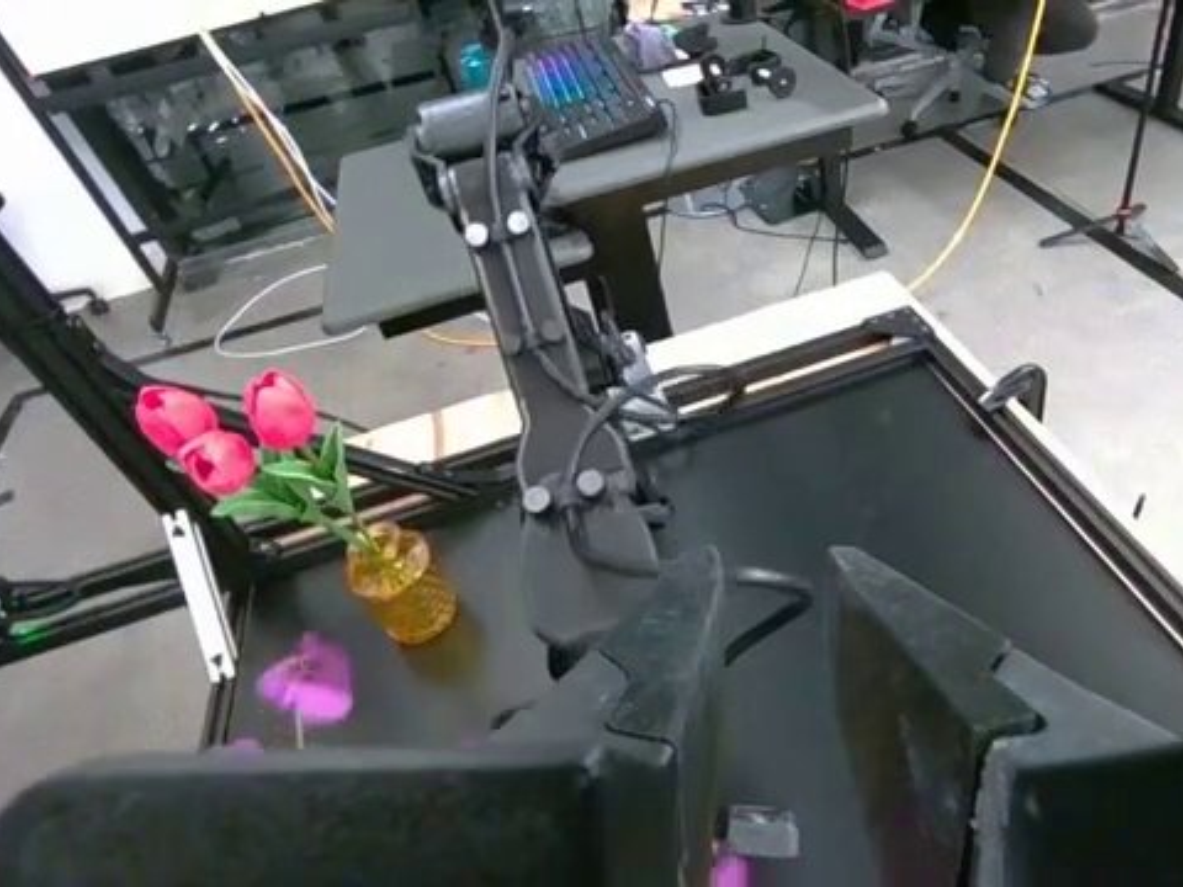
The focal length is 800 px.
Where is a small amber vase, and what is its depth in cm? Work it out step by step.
Location: (398, 582)
Edges: (369, 608), (435, 556)
Size in the image = √((435 − 369)² + (608 − 556)²) = 84 px
True size ≈ 6.7 cm
Depth = focal length × true size / size in the image = 800 × 6.7 / 84 = 63.8 cm
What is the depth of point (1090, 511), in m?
0.67
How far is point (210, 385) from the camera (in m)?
2.73
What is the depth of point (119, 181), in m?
3.07
